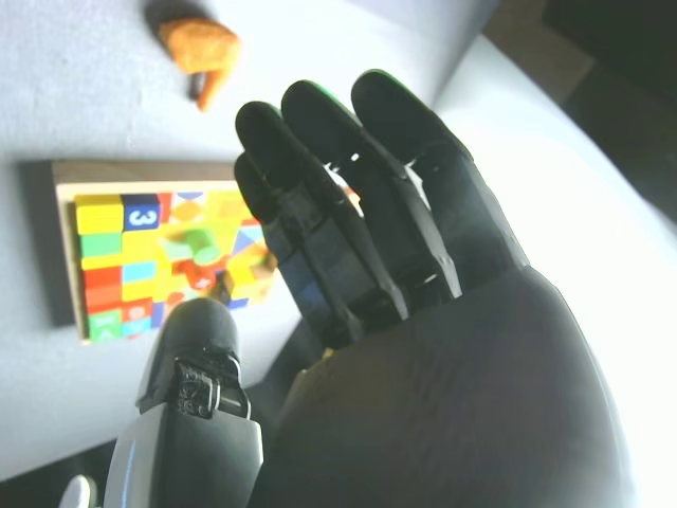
Prompt: How far into the scene is the spot at (101, 296), counting from the camera? Measure in centimeters.
Response: From where the picture was taken, the spot at (101, 296) is about 31.8 cm away.

Prompt: Measure the spot at (660, 323) to the spot at (5, 359), straight line. Measure in centimeters.
Response: The estimated distance from the spot at (5, 359) to the spot at (660, 323) is 70.3 cm.

Prompt: What depth would a depth sensor at the camera report for the spot at (275, 379)? Measure in centimeters.
Response: The distance from the camera to the spot at (275, 379) is 79.3 cm.

